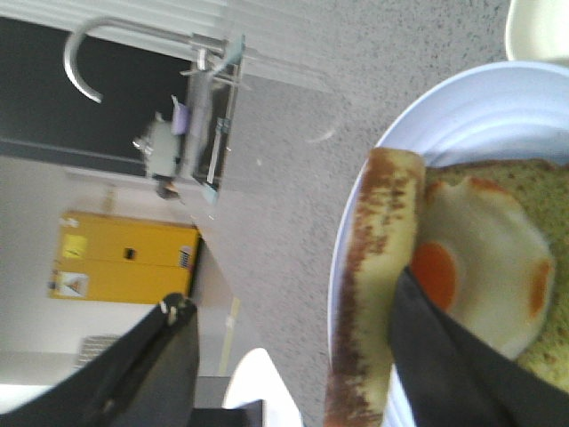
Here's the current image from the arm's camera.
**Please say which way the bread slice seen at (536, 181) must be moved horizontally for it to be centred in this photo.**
left

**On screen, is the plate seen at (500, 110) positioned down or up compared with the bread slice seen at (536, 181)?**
up

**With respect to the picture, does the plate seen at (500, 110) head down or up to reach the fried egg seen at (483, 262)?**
down

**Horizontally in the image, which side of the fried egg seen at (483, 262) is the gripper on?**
left

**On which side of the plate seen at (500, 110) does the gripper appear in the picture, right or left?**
left

